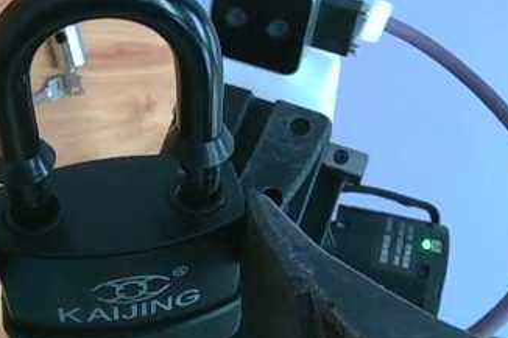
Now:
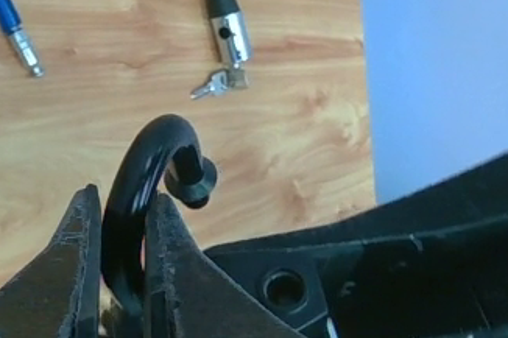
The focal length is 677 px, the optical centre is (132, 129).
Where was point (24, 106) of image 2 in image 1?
out of view
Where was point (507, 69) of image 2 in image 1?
hidden
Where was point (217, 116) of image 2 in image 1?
[55, 122]
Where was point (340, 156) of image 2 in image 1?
hidden
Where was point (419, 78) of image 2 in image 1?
hidden
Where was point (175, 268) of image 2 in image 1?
on the gripper
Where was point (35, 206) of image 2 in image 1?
out of view
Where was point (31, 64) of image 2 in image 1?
out of view
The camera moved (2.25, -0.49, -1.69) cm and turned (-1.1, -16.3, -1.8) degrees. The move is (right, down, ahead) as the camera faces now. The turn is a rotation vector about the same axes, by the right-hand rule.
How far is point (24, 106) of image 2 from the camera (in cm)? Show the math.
In image 1: out of view, so can't triangulate
Depth ≈ 41.5 cm
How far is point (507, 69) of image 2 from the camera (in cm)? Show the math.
In image 1: hidden, so can't triangulate
Depth ≈ 68.4 cm
